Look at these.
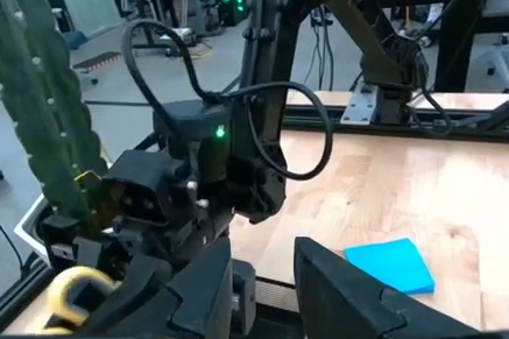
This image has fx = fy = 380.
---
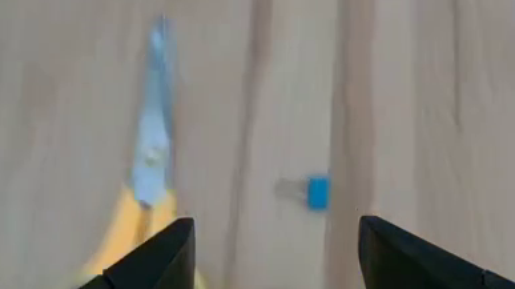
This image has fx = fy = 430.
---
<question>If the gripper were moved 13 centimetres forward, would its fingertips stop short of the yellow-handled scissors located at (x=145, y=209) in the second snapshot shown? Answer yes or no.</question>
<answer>No.</answer>
